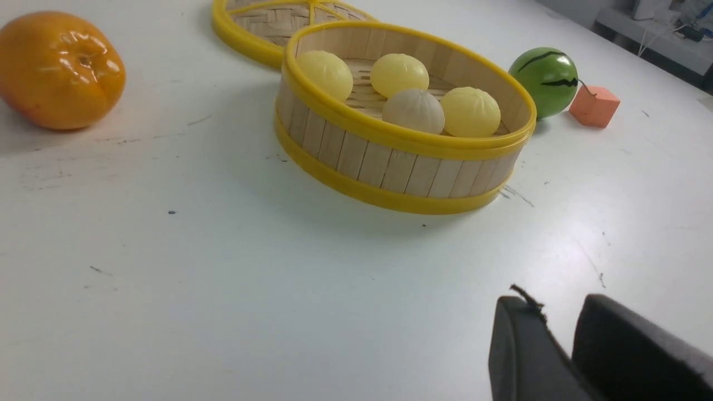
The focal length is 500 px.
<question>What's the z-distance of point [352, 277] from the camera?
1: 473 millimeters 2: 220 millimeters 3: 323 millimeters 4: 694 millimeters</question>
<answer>3: 323 millimeters</answer>
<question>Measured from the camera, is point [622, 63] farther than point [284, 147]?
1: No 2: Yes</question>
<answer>2: Yes</answer>
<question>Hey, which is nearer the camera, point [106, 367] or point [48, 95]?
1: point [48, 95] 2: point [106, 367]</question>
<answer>2: point [106, 367]</answer>
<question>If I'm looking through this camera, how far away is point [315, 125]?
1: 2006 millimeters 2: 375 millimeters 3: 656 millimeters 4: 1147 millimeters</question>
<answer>2: 375 millimeters</answer>
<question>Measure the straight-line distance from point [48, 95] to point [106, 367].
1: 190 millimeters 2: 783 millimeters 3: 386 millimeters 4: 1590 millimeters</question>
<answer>1: 190 millimeters</answer>
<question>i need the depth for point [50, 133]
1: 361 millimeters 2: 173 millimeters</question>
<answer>1: 361 millimeters</answer>
